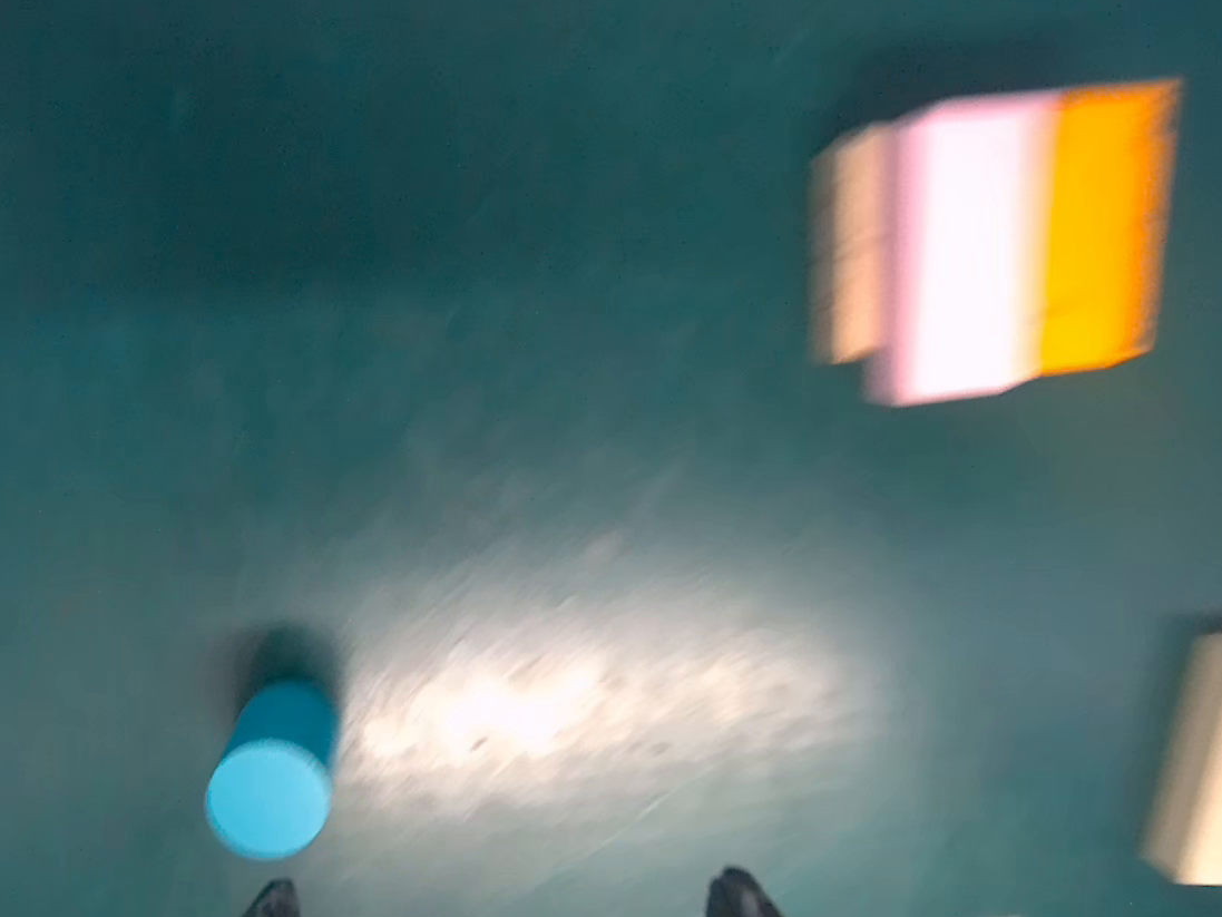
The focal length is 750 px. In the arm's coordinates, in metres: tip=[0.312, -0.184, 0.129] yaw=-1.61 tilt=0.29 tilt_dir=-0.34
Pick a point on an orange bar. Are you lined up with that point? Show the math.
Orange bar: pixel (1114, 149)
Where the gripper would land: (461, 574)
Gap right in the picture ≈ 0.152 m
Gap up in the picture ≈ 0.102 m
Picture right, in the arm's axes = (cos(yaw), sin(yaw)) = (cos(-1.61), sin(-1.61)) = (-0.039, -0.999)
Picture up, in the arm's axes = (-sin(yaw), cos(yaw)) = (0.999, -0.039)
Move = gap right × picture right + gap up × picture up = 0.152 × (-0.039, -0.999) + 0.102 × (0.999, -0.039) = (0.096, -0.156) m
Target = tip + move = (0.312, -0.184) + (0.096, -0.156) = (0.408, -0.340) m
Distance to move = √(0.096² + (-0.156)²) = 0.183 m
Lined up (within 0.02 m)? 0.183 ≥ 0.02, so no
